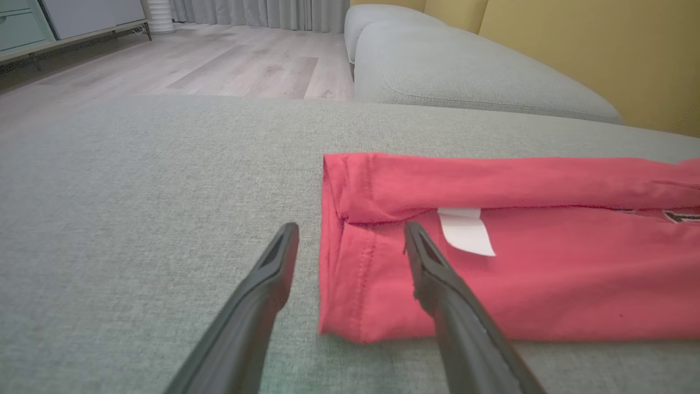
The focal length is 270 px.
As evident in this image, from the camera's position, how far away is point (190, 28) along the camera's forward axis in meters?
2.796

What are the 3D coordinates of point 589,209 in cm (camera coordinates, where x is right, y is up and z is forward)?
(15.5, 0.0, 16.9)

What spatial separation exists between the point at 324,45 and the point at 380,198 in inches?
109.29

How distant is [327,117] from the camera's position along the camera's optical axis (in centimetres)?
28.3

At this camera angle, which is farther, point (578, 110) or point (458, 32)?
point (458, 32)

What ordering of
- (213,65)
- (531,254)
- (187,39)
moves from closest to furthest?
(531,254)
(213,65)
(187,39)

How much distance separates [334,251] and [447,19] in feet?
6.946

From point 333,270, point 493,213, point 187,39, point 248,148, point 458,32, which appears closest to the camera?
point 333,270

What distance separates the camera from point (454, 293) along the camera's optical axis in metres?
0.076

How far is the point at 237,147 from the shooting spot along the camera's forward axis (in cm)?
22.0

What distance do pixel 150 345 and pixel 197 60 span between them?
2.241 m

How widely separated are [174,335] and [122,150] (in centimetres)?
18.4

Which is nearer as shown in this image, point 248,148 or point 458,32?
point 248,148

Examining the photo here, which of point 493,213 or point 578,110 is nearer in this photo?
point 493,213

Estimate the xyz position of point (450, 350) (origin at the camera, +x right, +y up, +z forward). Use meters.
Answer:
(0.026, -0.036, 0.069)

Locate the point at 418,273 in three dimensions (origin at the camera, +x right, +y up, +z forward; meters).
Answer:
(0.022, -0.021, 0.088)

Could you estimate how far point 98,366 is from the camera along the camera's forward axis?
100mm

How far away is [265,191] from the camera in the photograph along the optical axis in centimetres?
17.9

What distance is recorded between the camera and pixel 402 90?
1.752 ft

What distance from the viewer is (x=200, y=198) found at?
0.170m

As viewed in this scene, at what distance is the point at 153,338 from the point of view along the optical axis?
0.109 meters

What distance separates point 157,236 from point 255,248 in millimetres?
57

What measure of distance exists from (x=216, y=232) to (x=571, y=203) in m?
0.217
